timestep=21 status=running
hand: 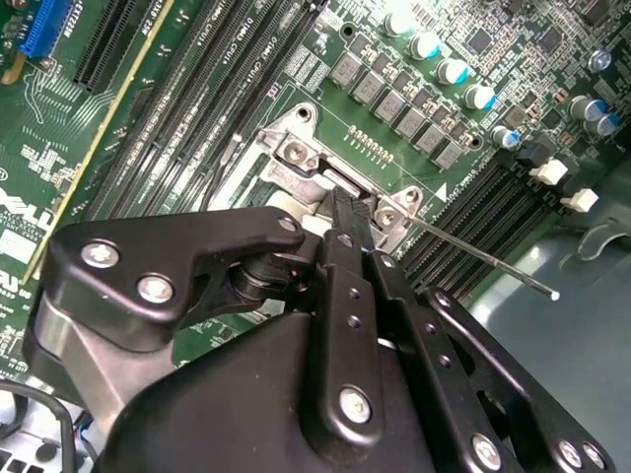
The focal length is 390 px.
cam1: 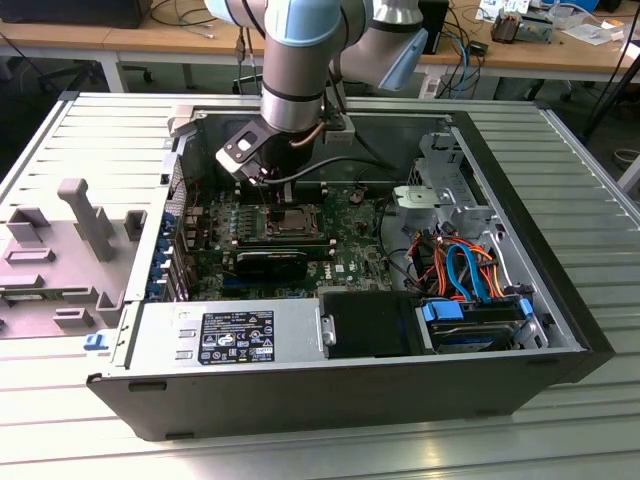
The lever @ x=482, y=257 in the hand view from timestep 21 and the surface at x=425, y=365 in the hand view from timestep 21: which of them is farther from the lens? lever @ x=482, y=257 in the hand view from timestep 21
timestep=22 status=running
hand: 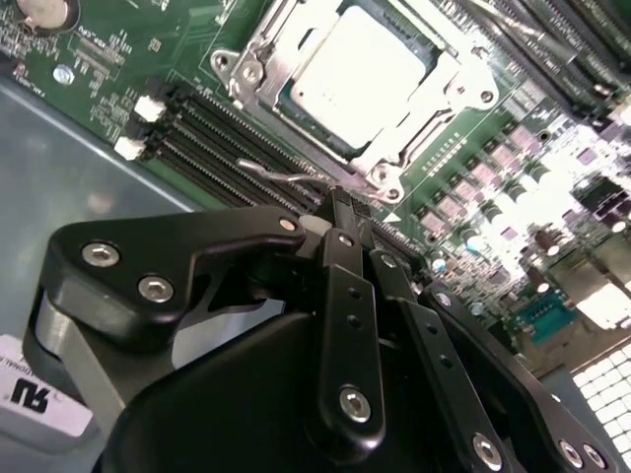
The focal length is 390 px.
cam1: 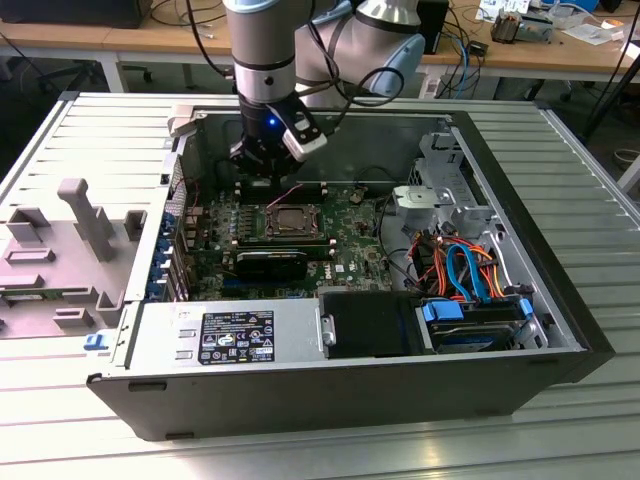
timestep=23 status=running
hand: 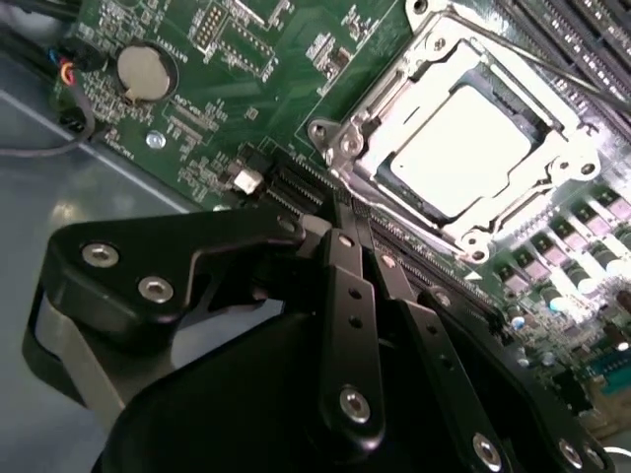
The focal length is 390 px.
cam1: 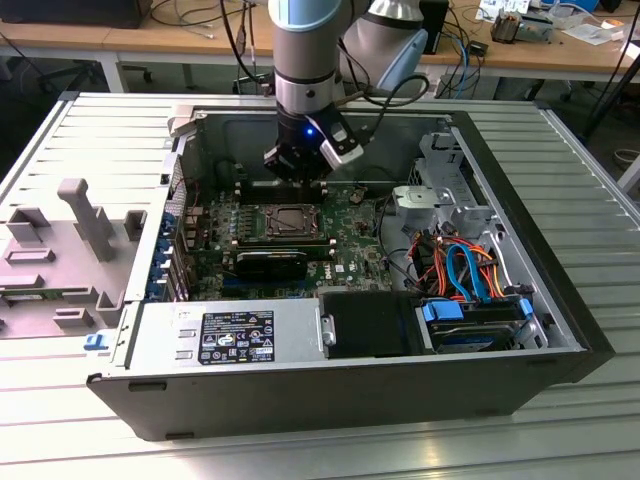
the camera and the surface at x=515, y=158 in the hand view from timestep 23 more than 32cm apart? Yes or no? No
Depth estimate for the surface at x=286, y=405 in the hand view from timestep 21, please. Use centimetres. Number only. 6.6
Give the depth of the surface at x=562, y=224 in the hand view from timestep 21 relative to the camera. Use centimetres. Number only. 17.2
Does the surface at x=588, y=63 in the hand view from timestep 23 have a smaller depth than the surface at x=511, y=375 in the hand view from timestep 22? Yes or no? No
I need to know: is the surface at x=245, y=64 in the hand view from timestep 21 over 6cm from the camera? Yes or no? Yes
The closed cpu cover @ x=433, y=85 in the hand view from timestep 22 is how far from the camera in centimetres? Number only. 15.2
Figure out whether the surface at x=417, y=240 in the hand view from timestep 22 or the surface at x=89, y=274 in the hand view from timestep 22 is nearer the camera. surface at x=89, y=274 in the hand view from timestep 22
